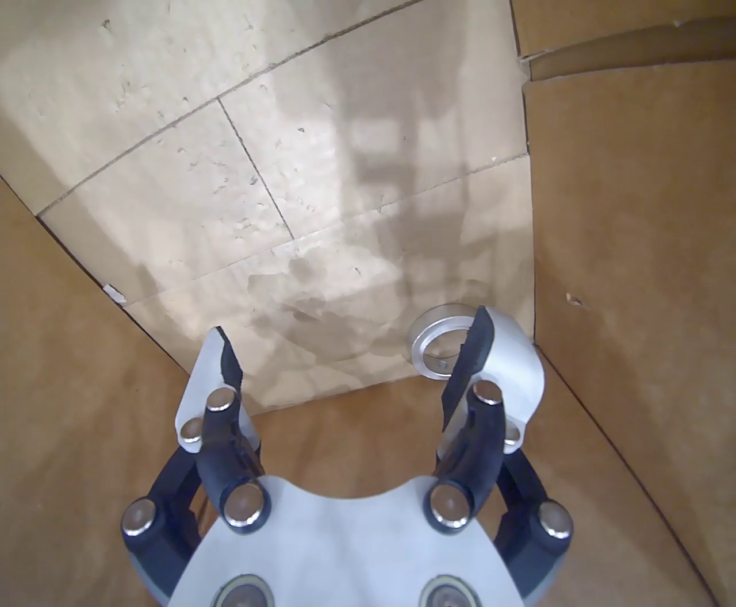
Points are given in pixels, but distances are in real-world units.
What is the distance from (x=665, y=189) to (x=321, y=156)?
113 millimetres

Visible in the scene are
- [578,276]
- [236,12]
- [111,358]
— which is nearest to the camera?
[236,12]

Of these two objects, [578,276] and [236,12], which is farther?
[578,276]

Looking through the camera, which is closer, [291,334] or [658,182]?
[658,182]

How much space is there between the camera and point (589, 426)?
127 millimetres

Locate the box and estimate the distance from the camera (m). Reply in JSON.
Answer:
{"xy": [604, 231], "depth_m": 0.091}

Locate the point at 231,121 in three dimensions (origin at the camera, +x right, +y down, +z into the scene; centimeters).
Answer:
(-5.4, -7.4, 10.9)

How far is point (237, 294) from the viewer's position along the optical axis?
15.3cm

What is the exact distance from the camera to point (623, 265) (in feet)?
0.284

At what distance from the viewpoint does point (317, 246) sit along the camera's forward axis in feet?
0.458

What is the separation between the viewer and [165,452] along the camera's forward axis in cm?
15.6

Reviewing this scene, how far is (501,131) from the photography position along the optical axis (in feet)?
0.372

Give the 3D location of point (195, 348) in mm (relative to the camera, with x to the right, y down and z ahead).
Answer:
(-106, 29, 173)

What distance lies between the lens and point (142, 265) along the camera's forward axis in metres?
0.141

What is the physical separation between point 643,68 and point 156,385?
0.240m

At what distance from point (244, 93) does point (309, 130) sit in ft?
0.091

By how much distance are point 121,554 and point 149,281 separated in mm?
131

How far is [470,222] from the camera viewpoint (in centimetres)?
13.5

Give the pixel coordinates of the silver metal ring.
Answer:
(432, 322)
